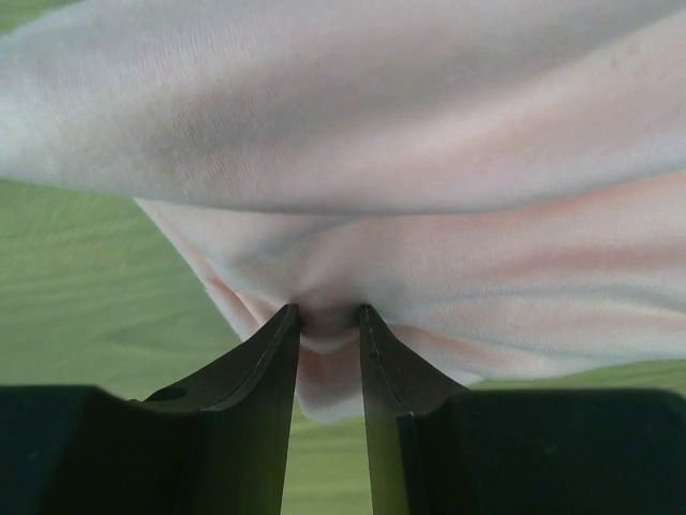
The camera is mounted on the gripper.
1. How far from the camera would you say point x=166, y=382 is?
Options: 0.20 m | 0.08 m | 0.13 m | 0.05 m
0.20 m
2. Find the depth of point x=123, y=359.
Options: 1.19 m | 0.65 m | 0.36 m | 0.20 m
0.20 m
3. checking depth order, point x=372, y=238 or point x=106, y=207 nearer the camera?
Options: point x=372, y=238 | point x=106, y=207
point x=372, y=238
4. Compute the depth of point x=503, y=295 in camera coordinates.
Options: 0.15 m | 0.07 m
0.15 m
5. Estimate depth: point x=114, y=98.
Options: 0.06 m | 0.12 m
0.12 m
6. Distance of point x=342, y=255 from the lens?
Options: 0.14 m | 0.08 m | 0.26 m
0.14 m
